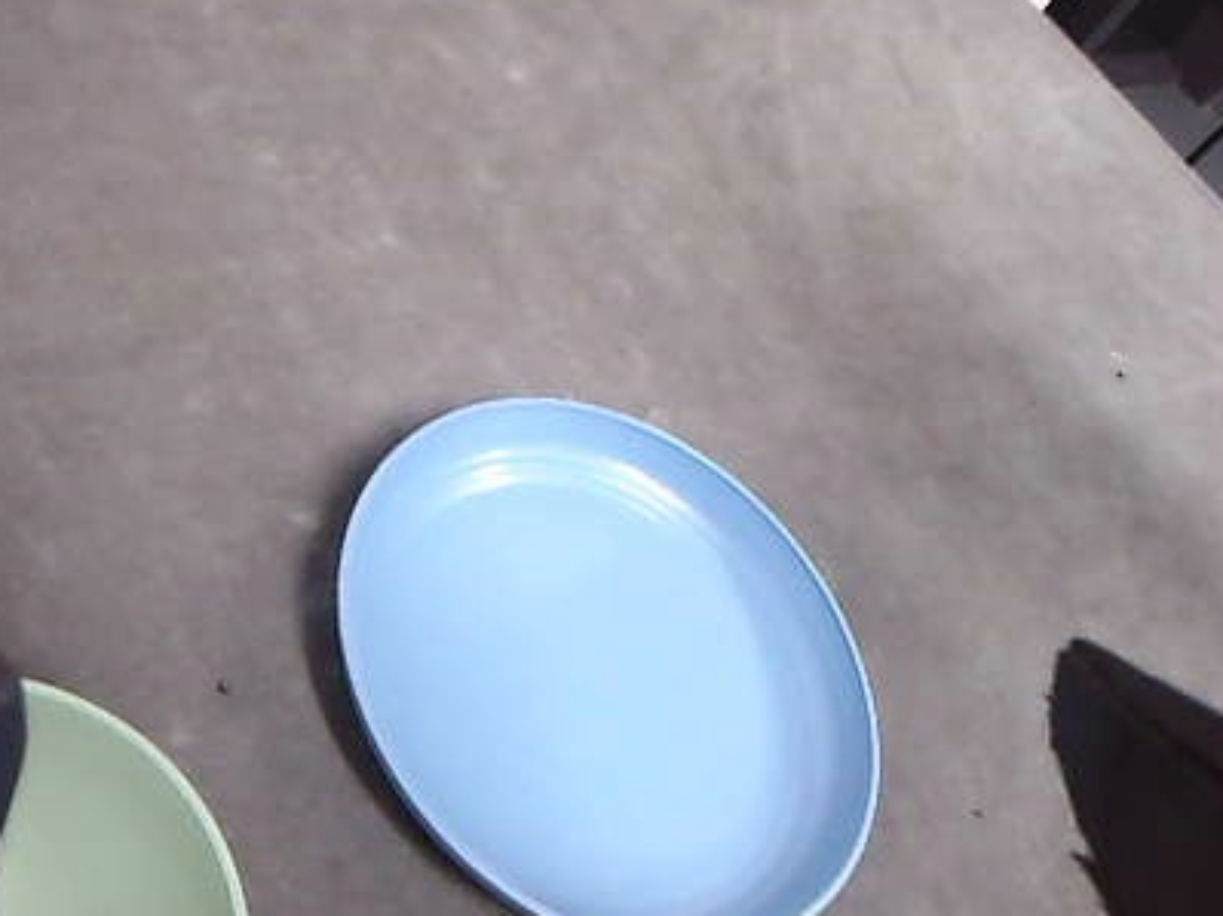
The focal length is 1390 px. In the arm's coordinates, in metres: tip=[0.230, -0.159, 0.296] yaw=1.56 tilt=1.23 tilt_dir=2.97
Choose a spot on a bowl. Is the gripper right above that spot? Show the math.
Bowl: pixel (108, 905)
Where the gripper would land: below the image
Error right in the image ~ -0.008 m
Error up in the image ~ 0.098 m
Image right, in the arm's axes = (cos(yaw), sin(yaw)) = (cos(1.56), sin(1.56)) = (0.011, 1.000)
Image up, in the arm's axes = (-sin(yaw), cos(yaw)) = (-1.000, 0.011)
Move = error right * image right + error up * image up = -0.008 * (0.011, 1.000) + 0.098 * (-1.000, 0.011) = (-0.098, -0.007) m
New position = tip + move = (0.230, -0.159) + (-0.098, -0.007) = (0.132, -0.166) m
Distance to move = sqrt((-0.098)**2 + (-0.007)**2) = 0.098 m
Lined up (within 0.02 m)? 0.098 >= 0.02, so no
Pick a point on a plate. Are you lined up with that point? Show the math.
Plate: pixel (599, 672)
Where the gripper would land: below the image
Error right in the image ~ 0.135 m
Error up in the image ~ 0.208 m
Image right, in the arm's axes = (cos(yaw), sin(yaw)) = (cos(1.56), sin(1.56)) = (0.011, 1.000)
Image up, in the arm's axes = (-sin(yaw), cos(yaw)) = (-1.000, 0.011)
Move = error right * image right + error up * image up = 0.135 * (0.011, 1.000) + 0.208 * (-1.000, 0.011) = (-0.207, 0.137) m
New position = tip + move = (0.230, -0.159) + (-0.207, 0.137) = (0.023, -0.022) m
Distance to move = sqrt((-0.207)**2 + 0.137**2) = 0.248 m
Lined up (within 0.02 m)? 0.248 >= 0.02, so no
